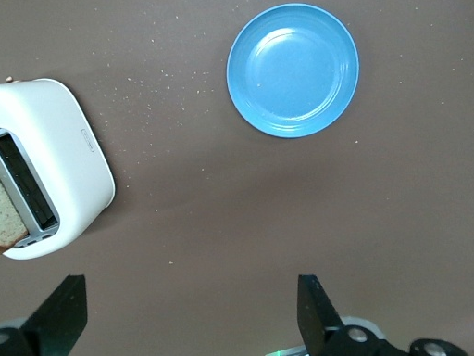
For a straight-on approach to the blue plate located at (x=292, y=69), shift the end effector 12.6 centimetres to the right and 14.7 centimetres up.
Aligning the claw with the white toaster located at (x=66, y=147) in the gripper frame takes 18.9 centimetres to the left and 3.3 centimetres up.
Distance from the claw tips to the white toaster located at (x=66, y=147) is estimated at 36.8 centimetres.
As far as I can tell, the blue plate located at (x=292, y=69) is 55.1 centimetres from the camera.
